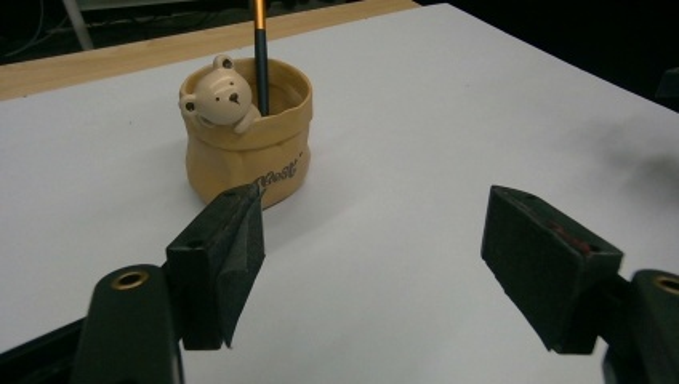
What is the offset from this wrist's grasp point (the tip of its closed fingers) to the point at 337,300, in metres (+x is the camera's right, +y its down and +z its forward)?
(-0.011, 0.057, 0.095)

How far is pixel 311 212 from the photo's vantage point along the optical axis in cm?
25.0

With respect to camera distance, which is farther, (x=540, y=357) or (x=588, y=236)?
(x=540, y=357)

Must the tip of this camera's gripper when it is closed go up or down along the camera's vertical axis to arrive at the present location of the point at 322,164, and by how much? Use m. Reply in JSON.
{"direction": "up", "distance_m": 0.031}

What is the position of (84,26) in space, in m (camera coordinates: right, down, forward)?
(-0.975, -0.634, 1.314)

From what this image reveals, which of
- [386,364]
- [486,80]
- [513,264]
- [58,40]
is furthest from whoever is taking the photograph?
[58,40]

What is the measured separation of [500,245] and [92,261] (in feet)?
0.718

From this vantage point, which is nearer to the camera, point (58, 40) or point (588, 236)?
point (588, 236)

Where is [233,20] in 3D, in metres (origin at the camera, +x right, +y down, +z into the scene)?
(-0.578, -0.934, 1.871)

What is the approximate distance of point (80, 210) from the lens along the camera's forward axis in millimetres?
225

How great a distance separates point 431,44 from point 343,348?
41.8 cm

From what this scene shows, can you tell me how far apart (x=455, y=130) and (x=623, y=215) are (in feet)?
0.524

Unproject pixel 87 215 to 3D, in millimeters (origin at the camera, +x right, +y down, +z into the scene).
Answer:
(-163, 15, 223)

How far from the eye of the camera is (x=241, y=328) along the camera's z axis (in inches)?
7.45

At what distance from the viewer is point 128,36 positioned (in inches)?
64.93

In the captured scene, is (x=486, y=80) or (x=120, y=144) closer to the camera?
(x=120, y=144)

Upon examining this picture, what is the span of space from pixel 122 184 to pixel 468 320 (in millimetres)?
248

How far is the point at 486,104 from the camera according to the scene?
384 millimetres

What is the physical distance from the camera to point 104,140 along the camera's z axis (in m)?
0.270

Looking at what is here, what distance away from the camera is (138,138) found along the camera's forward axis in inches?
10.85

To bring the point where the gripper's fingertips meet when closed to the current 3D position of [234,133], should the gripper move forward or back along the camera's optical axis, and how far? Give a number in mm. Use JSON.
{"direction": "forward", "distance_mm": 73}

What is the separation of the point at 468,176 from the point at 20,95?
1.363 ft

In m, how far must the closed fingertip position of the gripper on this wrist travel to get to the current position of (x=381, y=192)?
0.161

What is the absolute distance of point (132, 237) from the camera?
216 millimetres

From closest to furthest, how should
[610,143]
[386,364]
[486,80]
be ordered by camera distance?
[386,364]
[610,143]
[486,80]

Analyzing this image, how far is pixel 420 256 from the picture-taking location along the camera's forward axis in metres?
0.238
